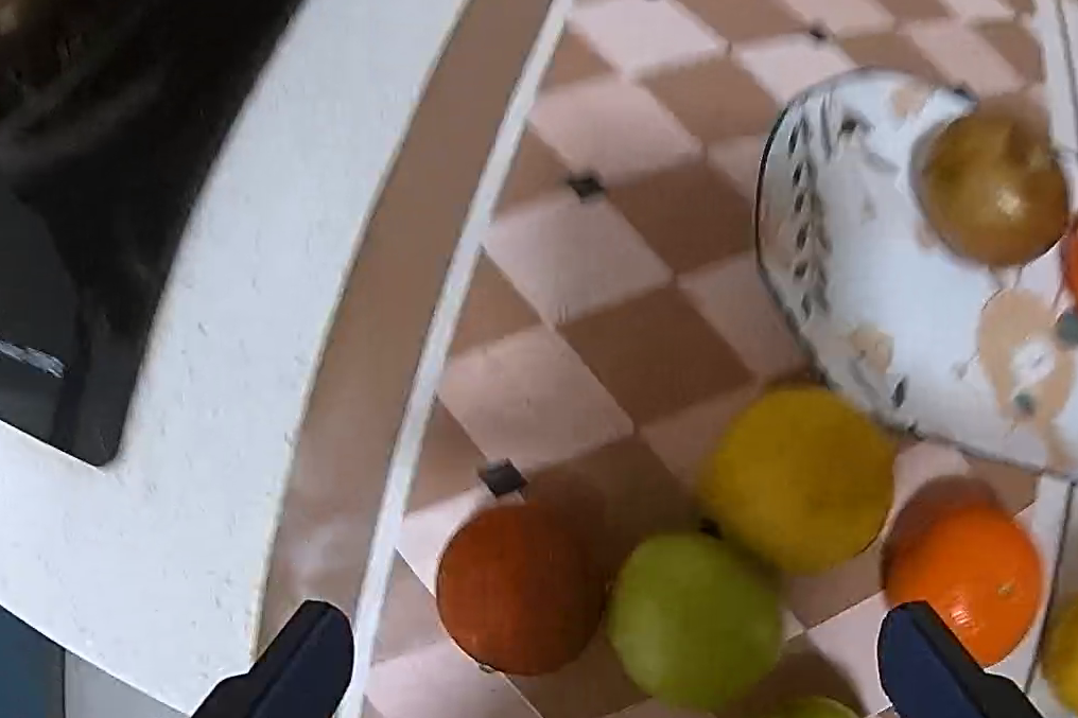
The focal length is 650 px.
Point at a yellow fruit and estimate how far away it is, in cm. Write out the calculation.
Pixel: (797, 482)
Edge pixels: (756, 555), (850, 405)
Size in the image = √((850 − 756)² + (555 − 405)²) = 177 px
Real size ≈ 5.5 cm
Depth = focal length × real size / size in the image = 650 × 5.5 / 177 = 20.2 cm
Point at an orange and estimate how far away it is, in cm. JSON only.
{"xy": [974, 563], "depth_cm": 19.8}
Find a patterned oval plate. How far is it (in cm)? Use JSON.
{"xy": [962, 352], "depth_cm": 24.6}
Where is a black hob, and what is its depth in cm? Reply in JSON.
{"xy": [149, 46], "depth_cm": 22.9}
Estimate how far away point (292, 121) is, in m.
0.247
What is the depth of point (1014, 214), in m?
0.201
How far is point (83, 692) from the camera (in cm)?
92.1
